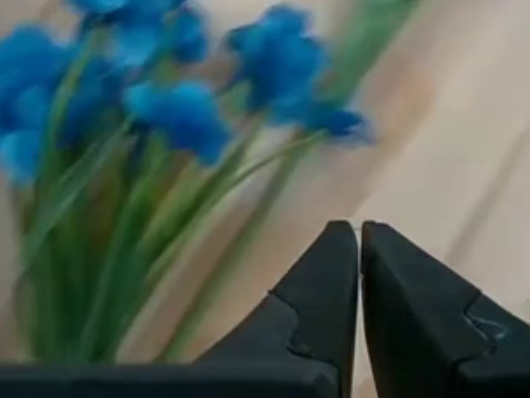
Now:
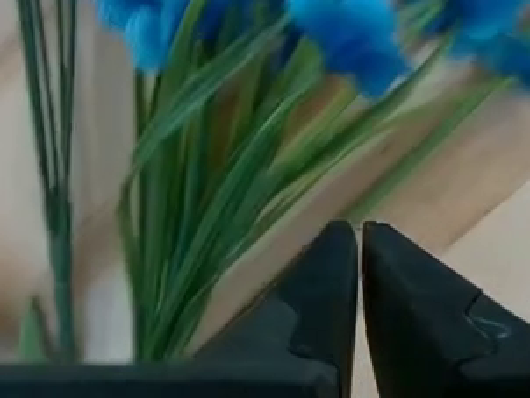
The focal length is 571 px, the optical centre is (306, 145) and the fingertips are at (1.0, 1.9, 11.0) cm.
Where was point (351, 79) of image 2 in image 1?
[192, 152]
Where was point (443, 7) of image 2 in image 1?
[253, 88]
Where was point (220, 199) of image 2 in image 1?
[106, 275]
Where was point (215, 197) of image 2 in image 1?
[102, 274]
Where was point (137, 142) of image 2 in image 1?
[23, 243]
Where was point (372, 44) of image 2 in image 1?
[201, 120]
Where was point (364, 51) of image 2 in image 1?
[196, 126]
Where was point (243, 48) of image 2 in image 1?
[103, 144]
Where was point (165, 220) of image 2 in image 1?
[62, 304]
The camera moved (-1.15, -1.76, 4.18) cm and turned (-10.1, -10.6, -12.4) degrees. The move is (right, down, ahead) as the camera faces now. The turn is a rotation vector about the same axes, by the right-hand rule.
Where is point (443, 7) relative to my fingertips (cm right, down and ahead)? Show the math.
Match in image 1: (253, 88)
Lens distortion: small
Corrected for the turn = (253, 88) rotated by (10.1, 10.6, 12.4) degrees = (384, -15)
Parallax in x = 384 - 443 = -59 px
Pixels from centre = 384 - 306 = 78 px
Depth = (focal length * move right - pixels from centre * move ahead) / parallax = (571 * (-1.15) - 78 * 4.18) / (-59) = (-656.65 - 326.04) / (-59) = -982.69 / (-59) = 16.7 cm
Right of the camera = (x - centre x) * depth / focal length = (443 - 306) * 16.7 / 571 = 4.0 cm
Down from the camera = (y - centre y) * depth / focal length = (7 - 145) * 16.7 / 571 = -4.0 cm
From the fingertips = (right, down, depth) - fingertips = (4.0, -4.0, 16.7) - (1.0, 1.9, 11.0) = (3.0, -5.9, 5.7) cm
Is that point where the fingertips would close? no
